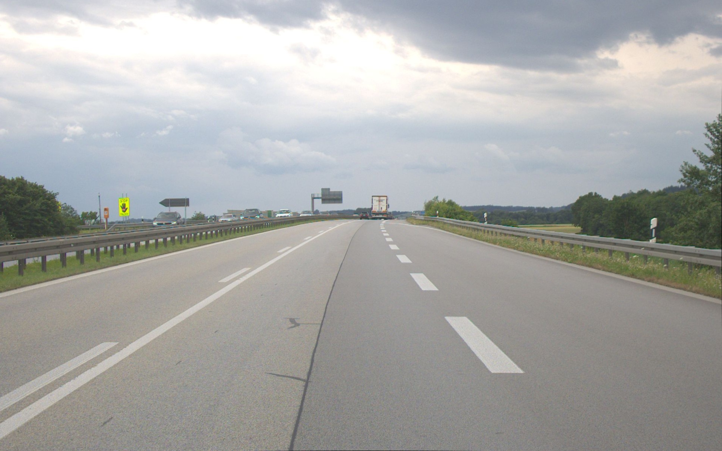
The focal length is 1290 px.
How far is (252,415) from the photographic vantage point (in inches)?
363

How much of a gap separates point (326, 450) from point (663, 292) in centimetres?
1573

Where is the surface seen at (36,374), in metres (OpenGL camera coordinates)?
(-2.78, -1.32, -11.12)

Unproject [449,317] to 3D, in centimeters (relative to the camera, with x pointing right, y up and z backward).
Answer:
(124, -130, -1755)

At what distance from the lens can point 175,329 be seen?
1527 cm

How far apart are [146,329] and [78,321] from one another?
1400 millimetres

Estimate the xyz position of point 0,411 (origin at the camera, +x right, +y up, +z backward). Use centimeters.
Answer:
(-257, -136, -923)

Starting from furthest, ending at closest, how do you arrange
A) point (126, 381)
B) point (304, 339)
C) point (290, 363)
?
point (304, 339) → point (290, 363) → point (126, 381)

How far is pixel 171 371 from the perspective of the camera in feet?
37.7

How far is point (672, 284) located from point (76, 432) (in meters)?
18.5

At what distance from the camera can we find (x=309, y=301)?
789 inches

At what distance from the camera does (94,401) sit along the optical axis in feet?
31.8

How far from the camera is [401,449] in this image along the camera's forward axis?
7.85 m

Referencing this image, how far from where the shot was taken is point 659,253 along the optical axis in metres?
31.0

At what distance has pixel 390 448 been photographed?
7974 mm

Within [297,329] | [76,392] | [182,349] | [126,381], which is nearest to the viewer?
[76,392]

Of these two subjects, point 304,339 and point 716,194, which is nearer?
point 304,339

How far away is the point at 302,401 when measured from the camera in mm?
9837

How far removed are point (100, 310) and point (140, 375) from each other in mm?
6917

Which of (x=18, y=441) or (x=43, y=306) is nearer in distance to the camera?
(x=18, y=441)

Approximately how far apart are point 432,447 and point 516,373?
3.84 m

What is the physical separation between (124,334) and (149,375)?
11.9 ft

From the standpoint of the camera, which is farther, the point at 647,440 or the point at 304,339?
the point at 304,339
